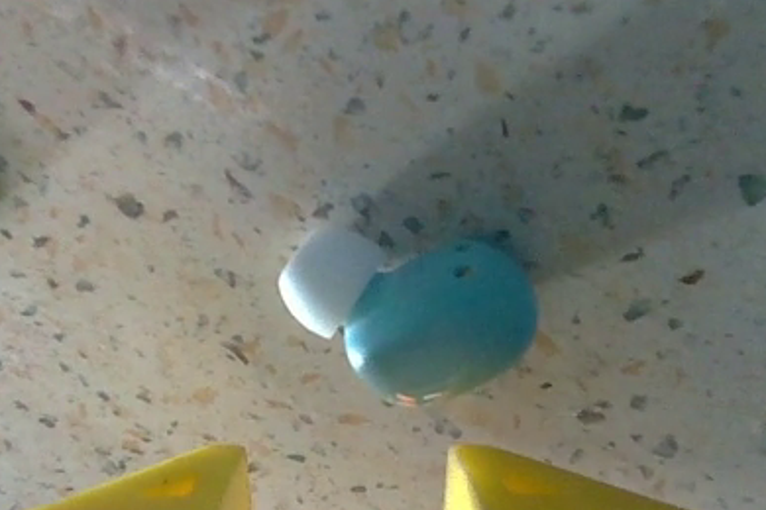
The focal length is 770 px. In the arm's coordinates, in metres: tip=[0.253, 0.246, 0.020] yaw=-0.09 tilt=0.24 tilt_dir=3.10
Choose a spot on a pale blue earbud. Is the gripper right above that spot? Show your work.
Pale blue earbud: pixel (429, 314)
Going straight down, the gripper lands at: (366, 416)
Error right in the picture ≈ 0.009 m
Error up in the picture ≈ 0.026 m
Picture right, in the arm's axes = (cos(yaw), sin(yaw)) = (cos(-0.09), sin(-0.09)) = (0.996, -0.090)
Picture up, in the arm's axes = (-sin(yaw), cos(yaw)) = (0.090, 0.996)
Move = error right * picture right + error up * picture up = 0.009 * (0.996, -0.090) + 0.026 * (0.090, 0.996) = (0.011, 0.025) m
Target = tip + move = (0.253, 0.246) + (0.011, 0.025) = (0.264, 0.271) m
Distance to move = sqrt(0.011^2 + 0.025^2) = 0.027 m
Lined up (within 0.02 m)? 0.027 >= 0.02, so no
